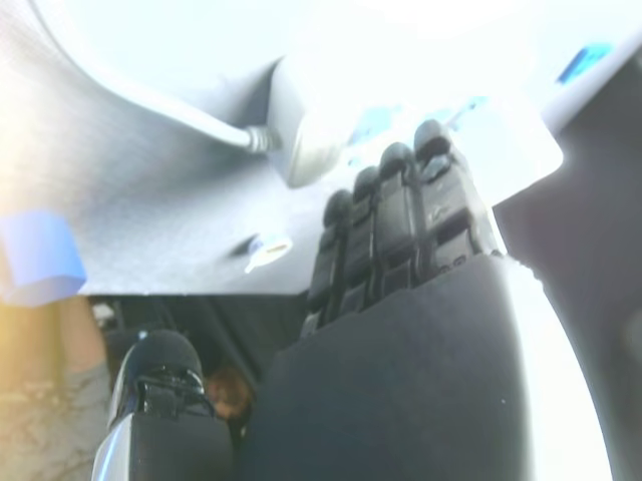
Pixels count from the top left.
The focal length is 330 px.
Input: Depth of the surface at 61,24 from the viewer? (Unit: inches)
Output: It's 4 in away.
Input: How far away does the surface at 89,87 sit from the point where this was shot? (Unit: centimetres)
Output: About 12 cm from the camera.
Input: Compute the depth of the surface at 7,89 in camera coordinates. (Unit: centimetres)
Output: The surface at 7,89 sits about 10 cm away.
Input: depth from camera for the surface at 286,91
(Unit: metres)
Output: About 0.15 m.
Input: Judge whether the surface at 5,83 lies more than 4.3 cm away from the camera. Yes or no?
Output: yes
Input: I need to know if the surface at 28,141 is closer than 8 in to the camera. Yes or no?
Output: yes
